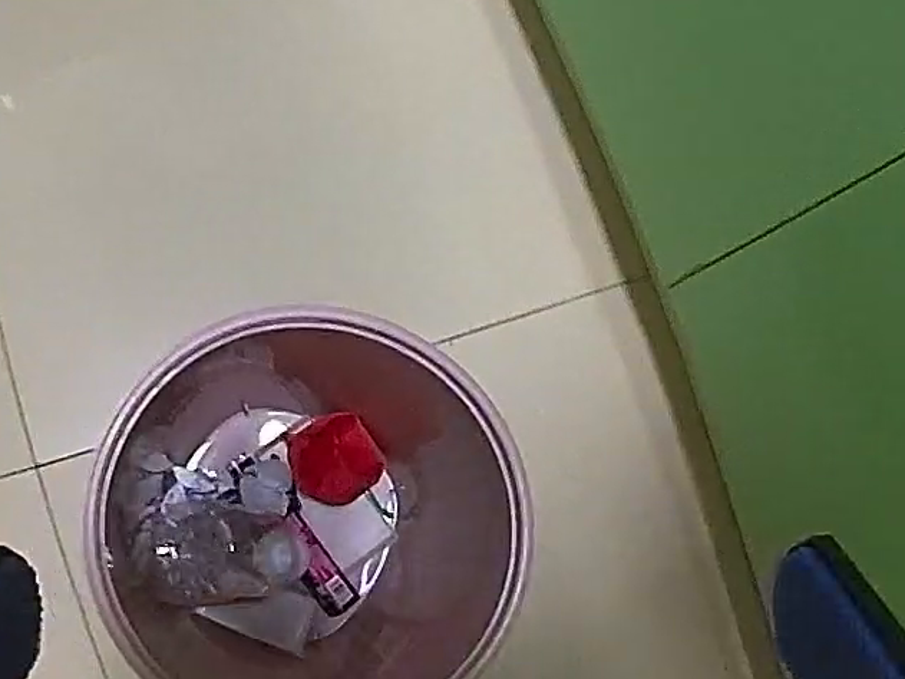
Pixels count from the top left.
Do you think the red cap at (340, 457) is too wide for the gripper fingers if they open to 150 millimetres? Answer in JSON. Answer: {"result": false}
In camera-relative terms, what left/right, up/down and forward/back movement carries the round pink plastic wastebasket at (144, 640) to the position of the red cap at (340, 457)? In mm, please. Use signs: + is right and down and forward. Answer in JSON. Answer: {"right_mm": 86, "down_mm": -65, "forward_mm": 169}
